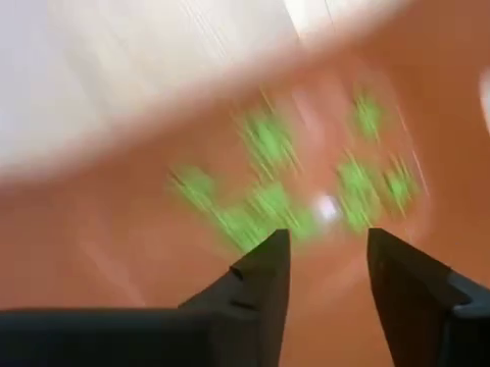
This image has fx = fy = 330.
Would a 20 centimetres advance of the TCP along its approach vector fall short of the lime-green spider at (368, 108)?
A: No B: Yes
A
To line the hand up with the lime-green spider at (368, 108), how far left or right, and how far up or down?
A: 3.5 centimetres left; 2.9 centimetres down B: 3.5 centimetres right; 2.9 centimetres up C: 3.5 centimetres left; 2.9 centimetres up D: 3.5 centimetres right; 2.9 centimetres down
B
